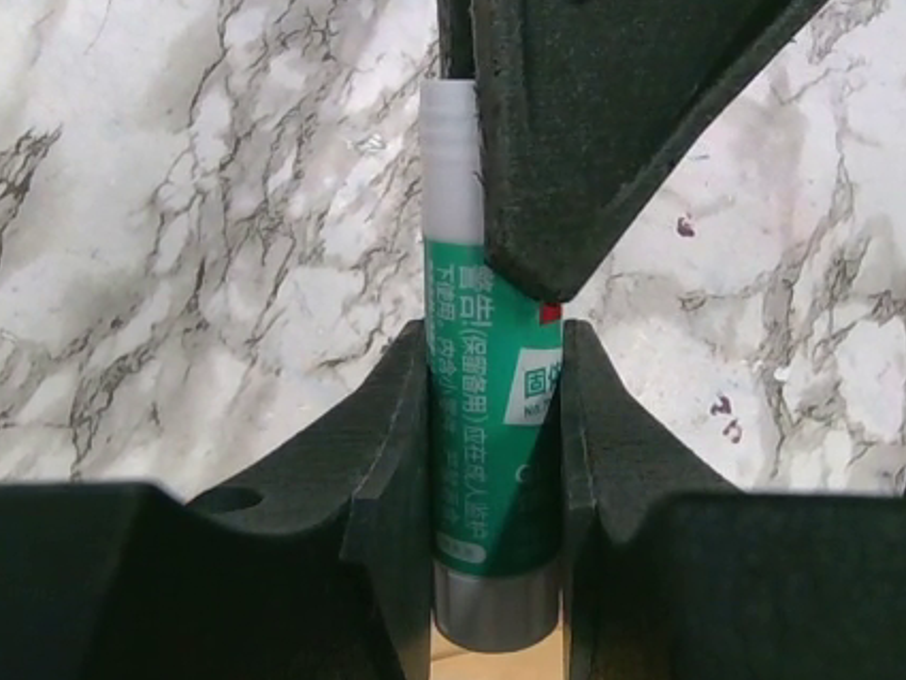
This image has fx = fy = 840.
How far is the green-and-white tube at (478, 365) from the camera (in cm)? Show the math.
Real size ≈ 1.8 cm
Edge pixels: (431, 367), (559, 363)
Size in the image = √((559 - 431)² + (367 - 363)²) = 128 px
Distance = focal length · real size / size in the image = 840 · 1.8 / 128 = 11.8 cm
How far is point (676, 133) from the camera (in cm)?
11.1
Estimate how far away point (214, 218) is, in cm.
32.1
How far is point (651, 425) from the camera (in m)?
0.097
